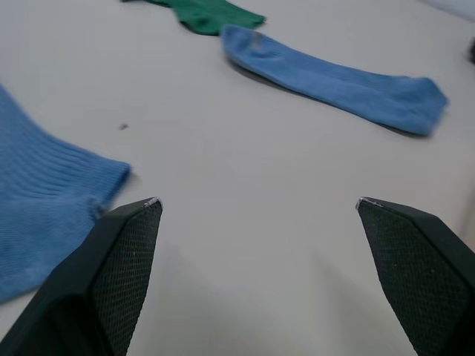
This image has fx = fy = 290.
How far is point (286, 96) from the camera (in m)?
0.251
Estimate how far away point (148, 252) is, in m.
0.089
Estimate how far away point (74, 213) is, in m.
0.134
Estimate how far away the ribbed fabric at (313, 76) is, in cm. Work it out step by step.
True size ≈ 21.1 cm
Edge pixels: (225, 52), (441, 111)
Size in pixels = √((441 − 225)² + (111 − 52)²) = 224 px
Depth = focal length × true size ÷ size in pixels = 290 × 21.1 ÷ 224 = 27.3 cm
